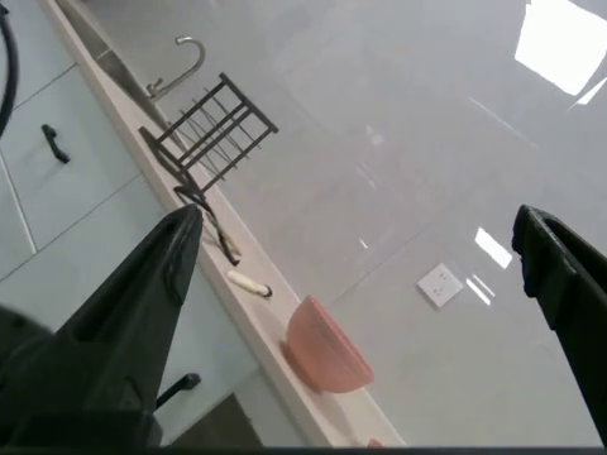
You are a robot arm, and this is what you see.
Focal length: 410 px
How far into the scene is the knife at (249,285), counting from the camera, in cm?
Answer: Approx. 60.4 centimetres
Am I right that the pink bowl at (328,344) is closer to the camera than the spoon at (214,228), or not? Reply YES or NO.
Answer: YES
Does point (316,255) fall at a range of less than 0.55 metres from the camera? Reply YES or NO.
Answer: NO
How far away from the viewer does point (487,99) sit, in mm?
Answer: Approx. 1234 millimetres
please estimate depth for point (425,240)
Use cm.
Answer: Approx. 112.6 centimetres
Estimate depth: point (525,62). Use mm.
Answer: Approx. 1241 millimetres
